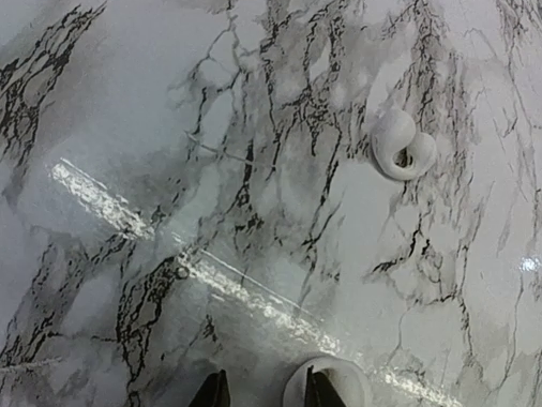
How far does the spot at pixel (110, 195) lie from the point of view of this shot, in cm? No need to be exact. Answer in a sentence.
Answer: In camera coordinates, the spot at pixel (110, 195) has a depth of 10 cm.
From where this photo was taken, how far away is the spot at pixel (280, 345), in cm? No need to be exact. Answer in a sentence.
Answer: The spot at pixel (280, 345) has a depth from the camera of 11 cm.
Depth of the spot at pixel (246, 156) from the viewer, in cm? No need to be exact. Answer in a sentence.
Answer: The estimated depth of the spot at pixel (246, 156) from the camera is 11 cm.
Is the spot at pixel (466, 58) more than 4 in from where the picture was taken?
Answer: yes
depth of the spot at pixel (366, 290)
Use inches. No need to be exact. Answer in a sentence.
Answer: The spot at pixel (366, 290) is at a depth of 5 in.
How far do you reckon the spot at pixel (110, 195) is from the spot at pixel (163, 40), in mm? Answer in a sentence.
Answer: The 3D distance between the spot at pixel (110, 195) and the spot at pixel (163, 40) comes to 56 mm.
